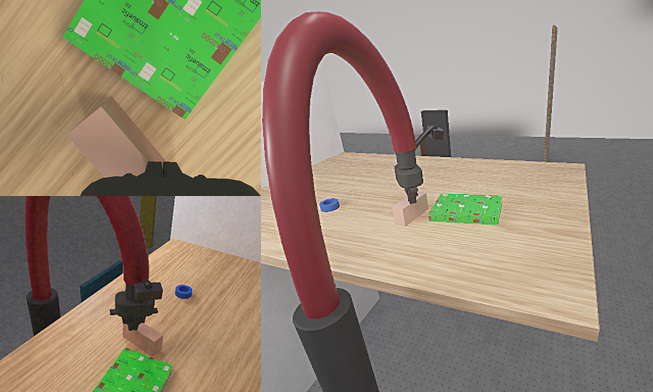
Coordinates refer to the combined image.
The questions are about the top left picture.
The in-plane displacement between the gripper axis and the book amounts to 10 mm to the right and 111 mm up.
